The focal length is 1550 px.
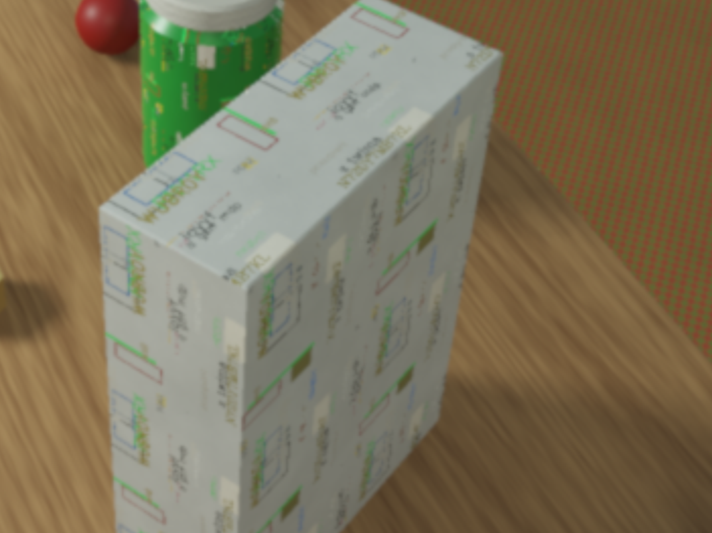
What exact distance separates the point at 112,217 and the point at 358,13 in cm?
14.3

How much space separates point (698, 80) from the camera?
198.6 cm

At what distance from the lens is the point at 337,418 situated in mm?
604

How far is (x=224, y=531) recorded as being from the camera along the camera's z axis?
57.3cm

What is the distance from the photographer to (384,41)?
1.887ft

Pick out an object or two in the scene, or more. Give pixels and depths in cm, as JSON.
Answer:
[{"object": "box", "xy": [289, 309], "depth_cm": 51.4}]

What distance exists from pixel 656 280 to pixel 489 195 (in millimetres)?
917

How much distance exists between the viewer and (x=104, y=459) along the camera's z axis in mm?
693

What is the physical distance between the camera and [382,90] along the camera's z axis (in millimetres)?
554

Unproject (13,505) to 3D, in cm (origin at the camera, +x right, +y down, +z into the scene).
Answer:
(-15.0, 10.5, 67.1)

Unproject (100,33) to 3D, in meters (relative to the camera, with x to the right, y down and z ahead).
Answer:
(-0.146, -0.133, 0.877)

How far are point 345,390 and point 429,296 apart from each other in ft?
0.195

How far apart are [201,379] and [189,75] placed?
271 millimetres

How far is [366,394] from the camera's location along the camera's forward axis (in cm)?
62.0

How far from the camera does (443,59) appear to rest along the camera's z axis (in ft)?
1.869
